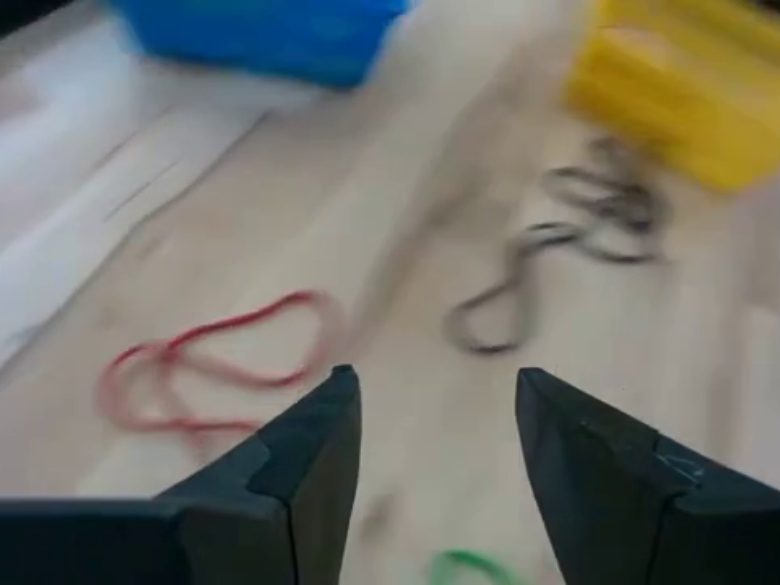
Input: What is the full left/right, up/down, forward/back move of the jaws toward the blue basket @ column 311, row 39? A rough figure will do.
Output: 53 millimeters left / 88 millimeters up / 200 millimeters forward.
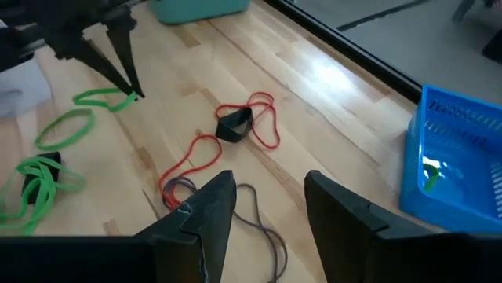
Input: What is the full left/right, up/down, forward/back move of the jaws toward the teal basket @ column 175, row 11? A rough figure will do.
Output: 137 millimeters left / 106 millimeters up / 377 millimeters forward.
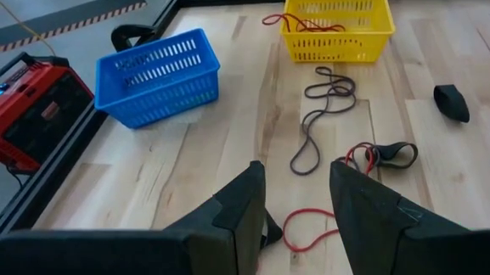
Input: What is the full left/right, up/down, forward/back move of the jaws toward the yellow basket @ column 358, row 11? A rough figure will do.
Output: 126 millimeters right / 77 millimeters up / 382 millimeters forward.
